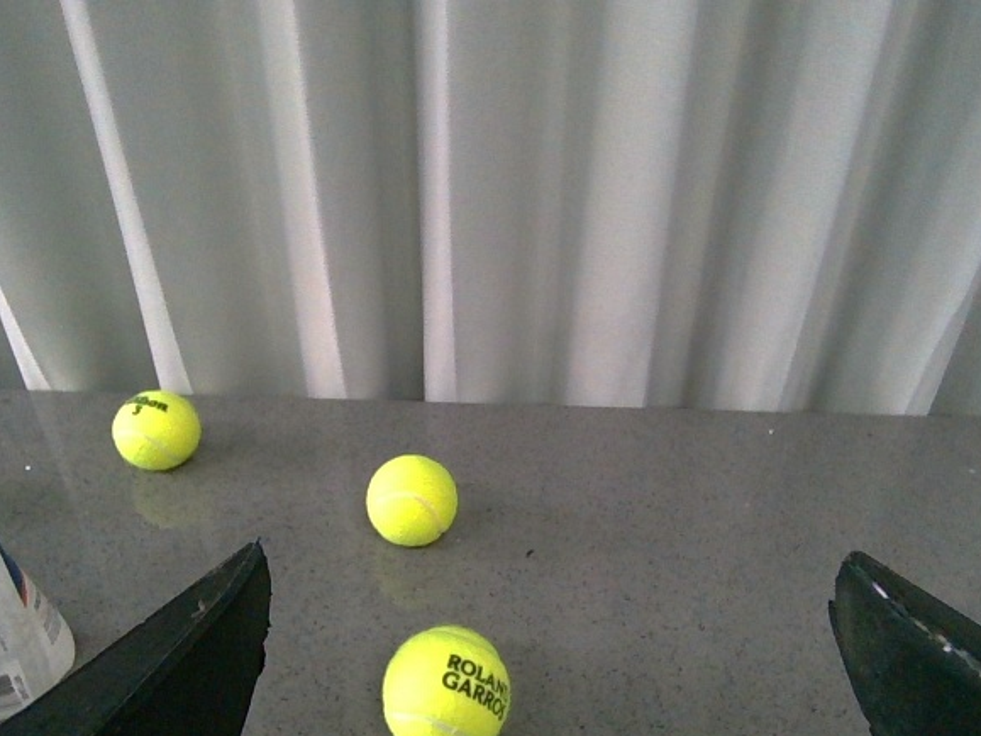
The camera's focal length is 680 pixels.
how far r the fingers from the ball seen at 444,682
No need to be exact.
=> About 26 centimetres.
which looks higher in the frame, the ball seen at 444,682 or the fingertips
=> The fingertips.
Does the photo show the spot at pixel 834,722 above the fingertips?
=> No.
